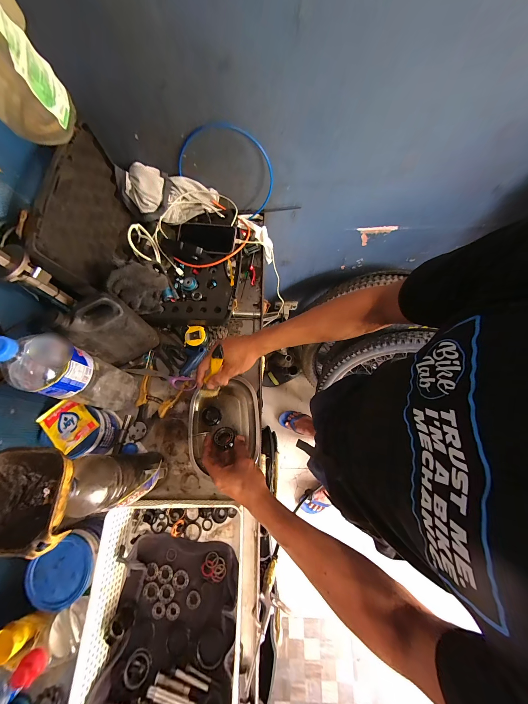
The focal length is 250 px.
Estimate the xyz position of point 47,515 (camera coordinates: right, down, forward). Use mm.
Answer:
(-240, 181, 273)

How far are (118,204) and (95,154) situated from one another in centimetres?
9.9

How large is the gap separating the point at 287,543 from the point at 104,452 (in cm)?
41.7

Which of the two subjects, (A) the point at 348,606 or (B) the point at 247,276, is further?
(B) the point at 247,276

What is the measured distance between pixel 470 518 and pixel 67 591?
22.61 inches

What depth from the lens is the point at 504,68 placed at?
17.61 inches

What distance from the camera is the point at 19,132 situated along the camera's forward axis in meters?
0.24

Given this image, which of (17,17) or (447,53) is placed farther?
(447,53)

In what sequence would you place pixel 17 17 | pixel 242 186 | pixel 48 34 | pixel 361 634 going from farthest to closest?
pixel 242 186 → pixel 48 34 → pixel 361 634 → pixel 17 17

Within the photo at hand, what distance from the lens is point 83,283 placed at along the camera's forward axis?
19.30 inches

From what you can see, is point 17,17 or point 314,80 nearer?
point 17,17

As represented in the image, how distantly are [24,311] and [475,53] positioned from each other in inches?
35.02

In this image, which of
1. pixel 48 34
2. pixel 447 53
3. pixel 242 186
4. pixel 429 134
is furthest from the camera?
pixel 242 186

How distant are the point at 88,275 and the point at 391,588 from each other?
0.74m

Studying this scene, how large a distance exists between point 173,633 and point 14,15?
0.81m

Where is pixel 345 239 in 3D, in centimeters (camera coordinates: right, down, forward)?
(28.5, -39.6, 87.1)

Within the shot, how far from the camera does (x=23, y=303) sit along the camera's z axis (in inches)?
17.73

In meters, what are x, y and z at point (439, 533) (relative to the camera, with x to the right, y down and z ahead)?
(0.154, 0.160, 0.218)

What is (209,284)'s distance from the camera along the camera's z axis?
0.62m

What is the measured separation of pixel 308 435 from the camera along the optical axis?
1291 millimetres

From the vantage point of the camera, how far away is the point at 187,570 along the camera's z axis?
0.47m

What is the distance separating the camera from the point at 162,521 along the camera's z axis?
499 mm

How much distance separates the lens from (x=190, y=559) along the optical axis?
18.63 inches
